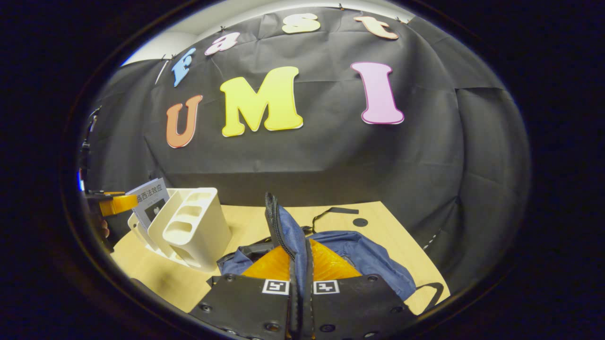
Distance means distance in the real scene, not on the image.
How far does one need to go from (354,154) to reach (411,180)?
0.29 meters

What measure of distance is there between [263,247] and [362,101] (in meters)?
0.61

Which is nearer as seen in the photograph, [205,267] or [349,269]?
[349,269]

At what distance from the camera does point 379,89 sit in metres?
0.41

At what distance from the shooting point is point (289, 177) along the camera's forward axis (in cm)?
61.1

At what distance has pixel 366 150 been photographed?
52.5 cm

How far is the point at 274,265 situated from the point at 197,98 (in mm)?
865

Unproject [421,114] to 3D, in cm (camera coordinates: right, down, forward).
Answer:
(47.7, -30.6, 40.6)

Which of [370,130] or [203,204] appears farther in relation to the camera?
[370,130]

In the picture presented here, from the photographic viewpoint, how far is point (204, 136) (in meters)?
0.60

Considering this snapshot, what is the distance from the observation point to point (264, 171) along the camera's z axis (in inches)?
24.20

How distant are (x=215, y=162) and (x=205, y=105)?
1.083ft

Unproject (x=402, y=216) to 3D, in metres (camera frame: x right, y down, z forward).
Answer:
(0.488, 0.170, 0.600)

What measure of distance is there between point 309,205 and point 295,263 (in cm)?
58.0

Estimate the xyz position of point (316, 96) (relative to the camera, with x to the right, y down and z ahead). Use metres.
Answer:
(0.065, -0.364, 0.481)

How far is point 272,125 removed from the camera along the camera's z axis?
55.3 cm

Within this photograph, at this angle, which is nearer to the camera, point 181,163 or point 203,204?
point 203,204

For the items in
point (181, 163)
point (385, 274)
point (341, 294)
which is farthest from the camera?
point (181, 163)

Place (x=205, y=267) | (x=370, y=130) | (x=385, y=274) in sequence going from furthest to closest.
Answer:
1. (x=370, y=130)
2. (x=205, y=267)
3. (x=385, y=274)

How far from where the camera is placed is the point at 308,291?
0.214 feet

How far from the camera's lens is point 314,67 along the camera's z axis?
435 millimetres

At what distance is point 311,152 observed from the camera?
22.12 inches

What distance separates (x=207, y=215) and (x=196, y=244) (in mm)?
96
